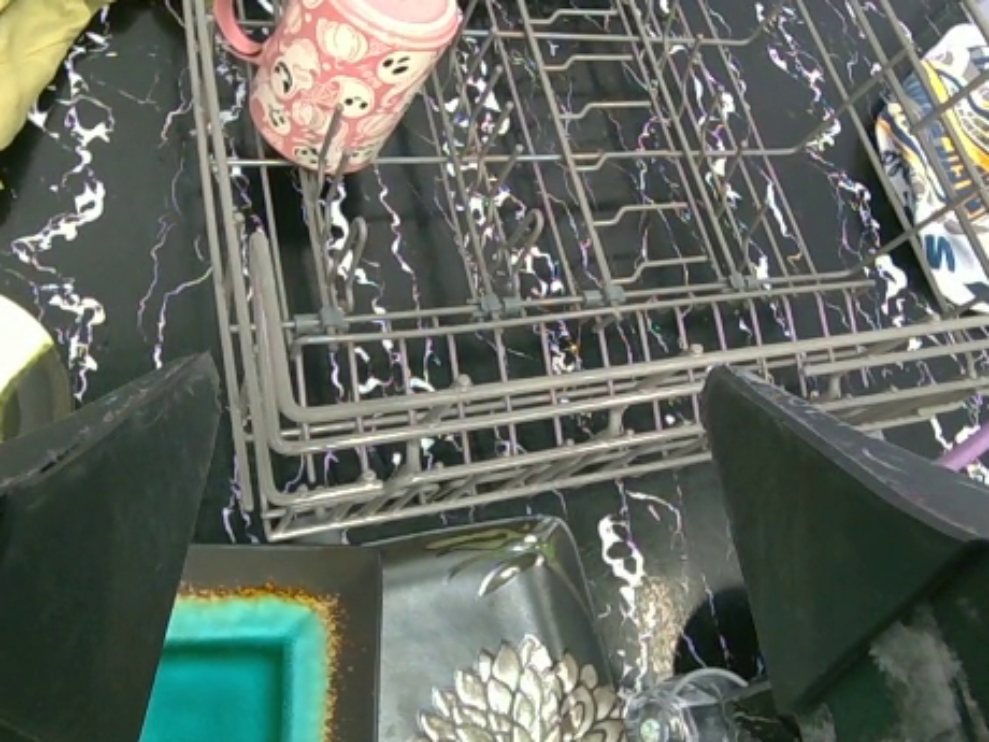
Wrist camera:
Is the handle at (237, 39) neither right of the centre nor in the exact middle of the photo?
yes
If the robot shifts sideways to the camera's right, does it go away from or toward the handle?
away from
With columns numbered from the right edge, is the column shift that would bring the teal plate at (265, 687) to the centre positive or negative?
negative
A gripper heading camera-right to come level with the cup halts here. Which error is this, overshot or stopped short?
overshot
